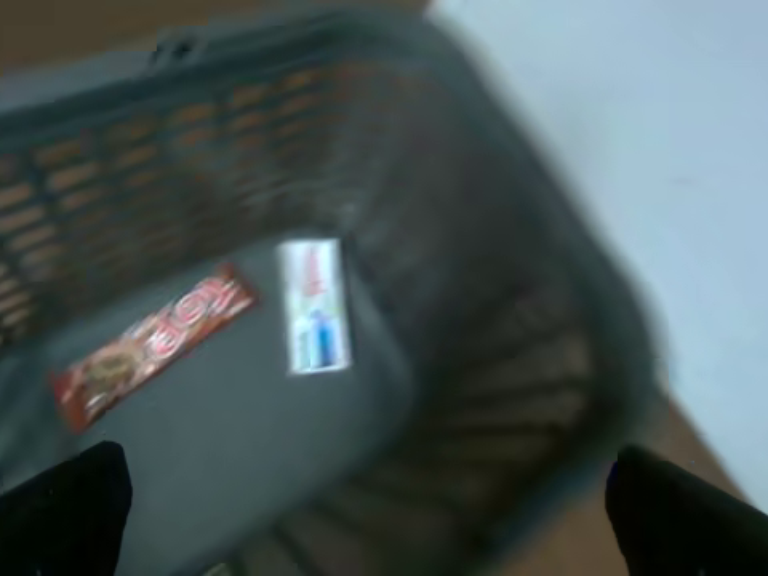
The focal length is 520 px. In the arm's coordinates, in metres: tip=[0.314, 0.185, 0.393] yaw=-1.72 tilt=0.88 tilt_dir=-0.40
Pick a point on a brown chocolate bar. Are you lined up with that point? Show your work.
Brown chocolate bar: pixel (96, 383)
Where the gripper would land if lowered straight down: (229, 490)
Offset right in the image ≈ -0.114 m
Offset up in the image ≈ 0.078 m
Image right, in the arm's axes = (cos(yaw), sin(yaw)) = (cos(-1.72), sin(-1.72)) = (-0.149, -0.989)
Image up, in the arm's axes = (-sin(yaw), cos(yaw)) = (0.989, -0.149)
Move = offset right × image right + offset up × image up = -0.114 × (-0.149, -0.989) + 0.078 × (0.989, -0.149) = (0.094, 0.101) m
Goal = tip + move = (0.314, 0.185) + (0.094, 0.101) = (0.408, 0.286) m
Length of the move = √(0.094² + 0.101²) = 0.138 m
Lined up (within 0.02 m)? 0.138 ≥ 0.02, so no
